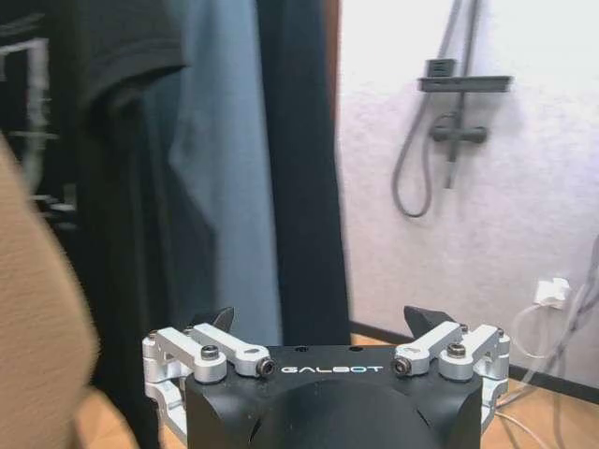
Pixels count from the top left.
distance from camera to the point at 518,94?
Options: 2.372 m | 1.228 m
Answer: 1.228 m
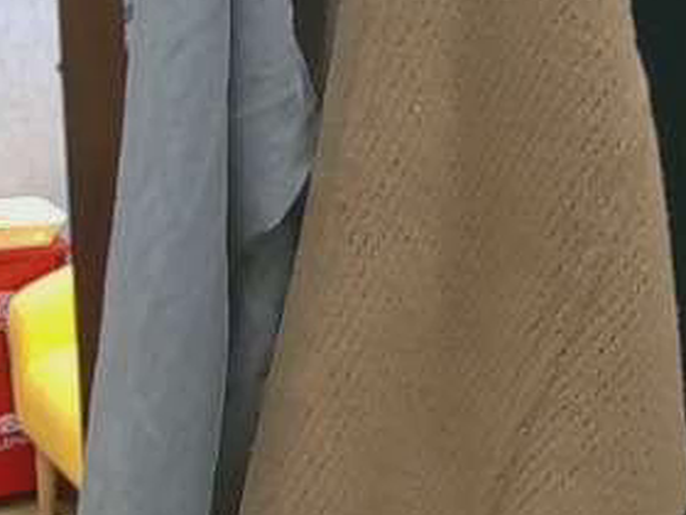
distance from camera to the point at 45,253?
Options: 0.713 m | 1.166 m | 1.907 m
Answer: 1.907 m
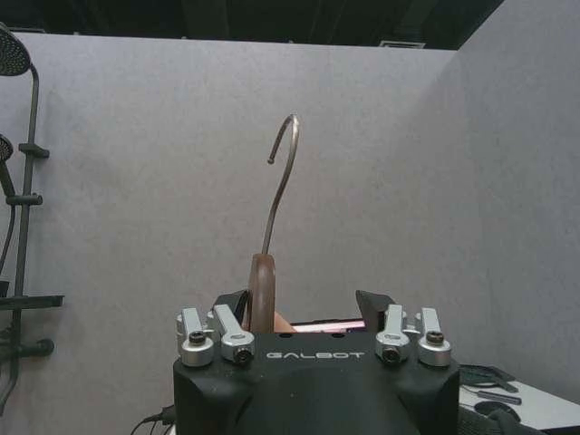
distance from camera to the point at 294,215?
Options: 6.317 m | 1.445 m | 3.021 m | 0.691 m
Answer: 1.445 m
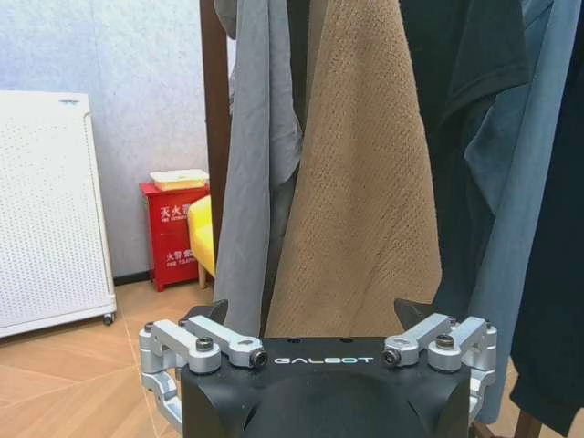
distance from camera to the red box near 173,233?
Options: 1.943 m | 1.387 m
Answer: 1.943 m
